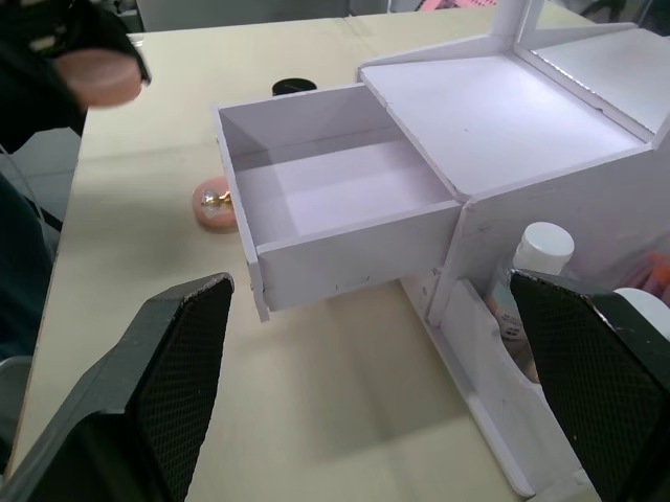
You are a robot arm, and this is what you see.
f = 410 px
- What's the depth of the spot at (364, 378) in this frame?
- ~0.257 m
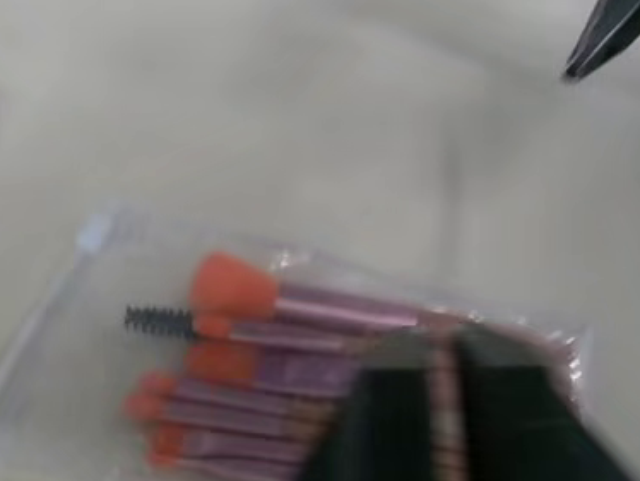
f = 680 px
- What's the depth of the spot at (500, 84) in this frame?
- ~0.285 m
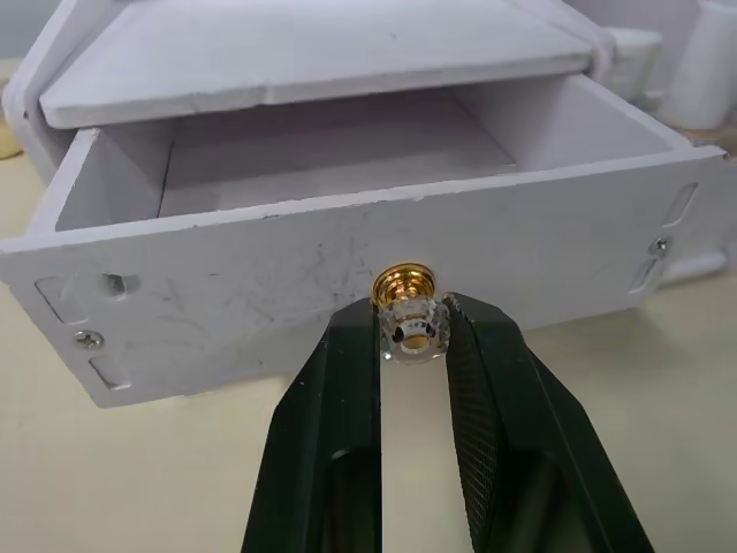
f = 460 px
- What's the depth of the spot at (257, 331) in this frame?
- ~0.103 m
